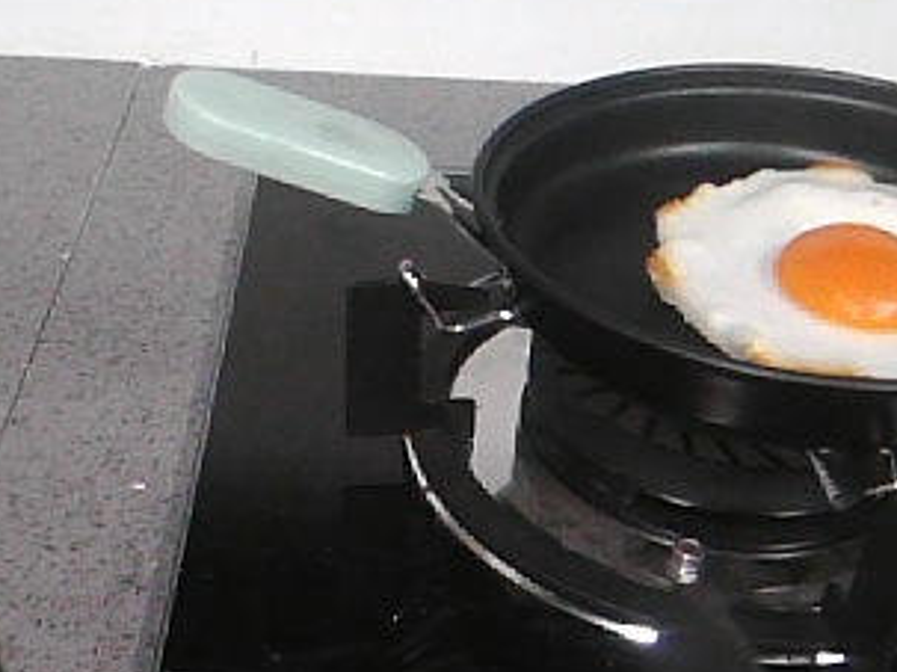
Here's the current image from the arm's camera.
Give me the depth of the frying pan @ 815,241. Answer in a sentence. Looking through the camera, the frying pan @ 815,241 is about 36.9 cm away.
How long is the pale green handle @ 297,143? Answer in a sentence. The physical length of the pale green handle @ 297,143 comes to roughly 6.8 cm.
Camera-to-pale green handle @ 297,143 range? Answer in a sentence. In camera coordinates, the pale green handle @ 297,143 has a depth of 34.6 cm.
